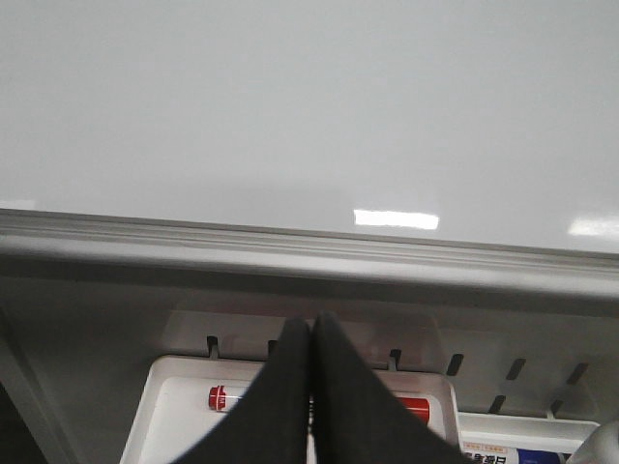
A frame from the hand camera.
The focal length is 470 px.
(1) do i go right to grab the white tray located at [175, 407]? Write 1 for yes and 0 for no.
Solution: 0
(2) Teleop check — nudging the hand 7.6 cm forward, would it still be short of the white tray located at [175, 407]? Write 1 for yes and 0 for no.
Solution: 1
(3) Up-down offset from the TCP line to the white tray located at [175, 407], per the wrist camera?
Solution: down 14.8 cm
(4) What's the forward offset of the rail located at [309, 246] from the fingertips along the tool axis?
Solution: 9.0 cm
